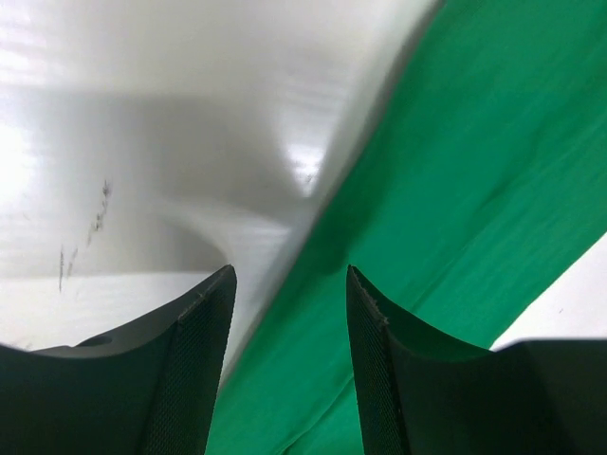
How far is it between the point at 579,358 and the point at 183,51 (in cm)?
10.7

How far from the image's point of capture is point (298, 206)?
148 millimetres

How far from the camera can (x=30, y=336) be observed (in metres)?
0.140

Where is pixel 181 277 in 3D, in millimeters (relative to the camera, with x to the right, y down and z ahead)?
(-49, 18, 149)

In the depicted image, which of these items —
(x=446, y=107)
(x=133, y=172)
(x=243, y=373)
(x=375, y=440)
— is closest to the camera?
(x=375, y=440)

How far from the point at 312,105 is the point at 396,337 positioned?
8.0 centimetres

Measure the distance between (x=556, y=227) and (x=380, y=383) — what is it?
0.682 ft

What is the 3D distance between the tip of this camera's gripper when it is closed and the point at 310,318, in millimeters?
52

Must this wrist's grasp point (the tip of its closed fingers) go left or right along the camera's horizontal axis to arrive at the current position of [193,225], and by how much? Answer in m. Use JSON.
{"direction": "left", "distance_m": 0.034}

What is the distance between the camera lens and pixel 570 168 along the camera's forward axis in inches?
7.70

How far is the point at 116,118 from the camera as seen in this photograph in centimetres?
10.4

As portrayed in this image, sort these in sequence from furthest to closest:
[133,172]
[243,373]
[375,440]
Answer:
[243,373], [133,172], [375,440]

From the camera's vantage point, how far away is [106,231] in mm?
125

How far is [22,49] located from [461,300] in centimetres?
24.3

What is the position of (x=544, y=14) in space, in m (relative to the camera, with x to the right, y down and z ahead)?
(0.087, -0.078, 0.132)

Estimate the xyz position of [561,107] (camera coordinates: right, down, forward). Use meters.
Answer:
(0.115, -0.055, 0.164)

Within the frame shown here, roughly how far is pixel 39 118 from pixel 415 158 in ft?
0.417

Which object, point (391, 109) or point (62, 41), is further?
point (391, 109)

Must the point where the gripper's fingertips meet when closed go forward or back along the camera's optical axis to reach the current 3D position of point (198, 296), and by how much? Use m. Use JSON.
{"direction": "back", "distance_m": 0.040}

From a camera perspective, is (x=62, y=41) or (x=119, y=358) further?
(x=62, y=41)

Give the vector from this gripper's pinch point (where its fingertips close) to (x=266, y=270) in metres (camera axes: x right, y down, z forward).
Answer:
(-0.010, 0.001, 0.014)

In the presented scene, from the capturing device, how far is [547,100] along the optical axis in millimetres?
159

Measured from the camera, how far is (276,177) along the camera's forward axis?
0.446ft

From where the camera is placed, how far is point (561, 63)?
0.489 ft

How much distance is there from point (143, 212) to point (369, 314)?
8.2 centimetres

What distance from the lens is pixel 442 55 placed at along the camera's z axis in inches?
5.02

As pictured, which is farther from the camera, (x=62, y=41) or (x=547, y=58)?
(x=547, y=58)
